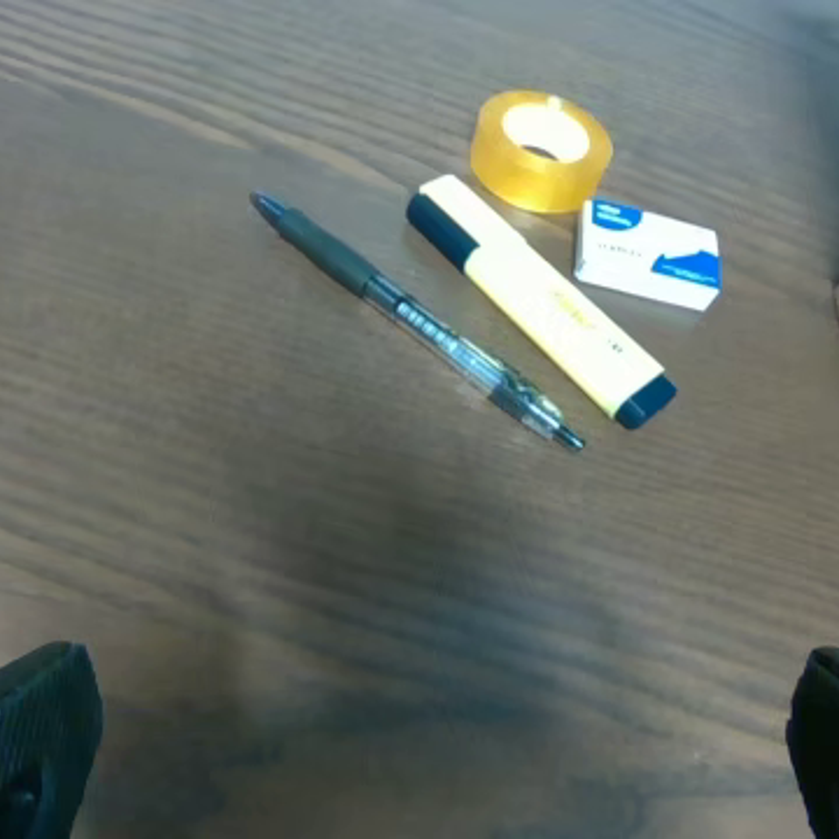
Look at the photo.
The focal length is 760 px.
In gripper-forward terms, how far away is the yellow highlighter located at column 560, row 318 from the tips in mm? Number only.
174
L/R offset to the black pen located at column 488, row 371 from the tips in mm?
16 right
Tell me the sideways distance I'd have to cover to line up with the yellow highlighter located at column 560, row 318. I need it in mm.
41 right
The black pen located at column 488, row 371 is how far from the camera in mm? Number only.
245
